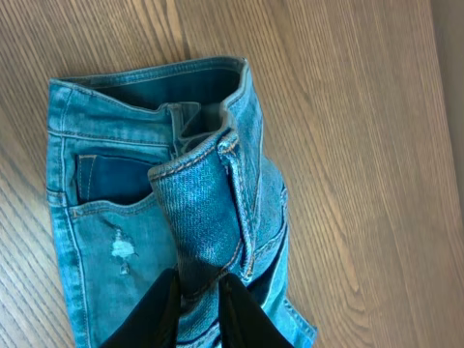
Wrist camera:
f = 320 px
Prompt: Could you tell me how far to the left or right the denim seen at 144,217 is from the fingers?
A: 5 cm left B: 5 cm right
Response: A

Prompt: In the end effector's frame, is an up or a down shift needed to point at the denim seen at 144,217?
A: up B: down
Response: B

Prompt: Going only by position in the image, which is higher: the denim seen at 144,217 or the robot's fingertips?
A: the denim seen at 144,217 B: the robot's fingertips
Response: A

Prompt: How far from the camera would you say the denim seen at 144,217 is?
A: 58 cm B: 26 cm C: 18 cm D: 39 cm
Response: B

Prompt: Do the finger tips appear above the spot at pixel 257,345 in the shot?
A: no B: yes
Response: B

